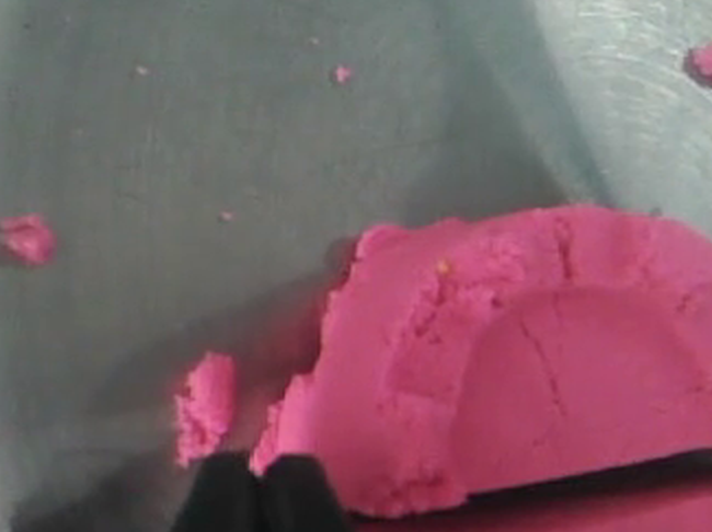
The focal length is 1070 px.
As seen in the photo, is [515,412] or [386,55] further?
[386,55]

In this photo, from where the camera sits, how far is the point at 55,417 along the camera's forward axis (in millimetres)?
137

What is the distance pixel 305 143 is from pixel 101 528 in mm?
63

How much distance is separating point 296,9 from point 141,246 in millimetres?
46

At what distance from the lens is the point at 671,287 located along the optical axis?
149mm

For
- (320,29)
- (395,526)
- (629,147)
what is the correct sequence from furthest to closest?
(629,147) > (320,29) > (395,526)

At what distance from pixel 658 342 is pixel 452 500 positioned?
0.126 ft

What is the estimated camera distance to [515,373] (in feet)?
0.451

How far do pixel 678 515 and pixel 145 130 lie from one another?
0.287 feet

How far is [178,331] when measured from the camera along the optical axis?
0.147 m

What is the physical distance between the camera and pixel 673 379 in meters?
0.147

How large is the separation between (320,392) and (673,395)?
4.7 cm

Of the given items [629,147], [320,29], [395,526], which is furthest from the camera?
[629,147]

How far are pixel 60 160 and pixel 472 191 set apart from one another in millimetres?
66

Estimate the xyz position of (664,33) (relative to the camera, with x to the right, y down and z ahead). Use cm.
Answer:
(5.4, -4.1, 19.9)

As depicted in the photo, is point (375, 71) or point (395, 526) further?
point (375, 71)

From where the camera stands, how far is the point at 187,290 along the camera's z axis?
14.9cm

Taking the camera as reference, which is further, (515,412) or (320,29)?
(320,29)

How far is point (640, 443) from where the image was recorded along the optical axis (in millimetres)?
143

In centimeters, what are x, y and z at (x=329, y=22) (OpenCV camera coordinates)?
(-0.4, -3.8, 16.9)

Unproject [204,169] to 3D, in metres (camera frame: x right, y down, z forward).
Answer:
(-0.022, -0.014, 0.154)

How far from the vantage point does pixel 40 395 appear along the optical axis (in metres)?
0.137

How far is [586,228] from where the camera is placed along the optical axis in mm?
144
